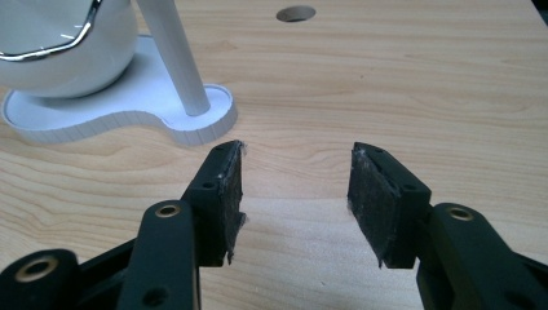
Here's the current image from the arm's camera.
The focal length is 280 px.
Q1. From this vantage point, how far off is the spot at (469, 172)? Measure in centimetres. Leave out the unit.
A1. 17.0

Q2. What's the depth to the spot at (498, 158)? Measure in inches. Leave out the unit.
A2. 6.9

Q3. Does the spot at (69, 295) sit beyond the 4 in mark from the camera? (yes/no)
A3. No

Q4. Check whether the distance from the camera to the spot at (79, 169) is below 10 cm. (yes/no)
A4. No

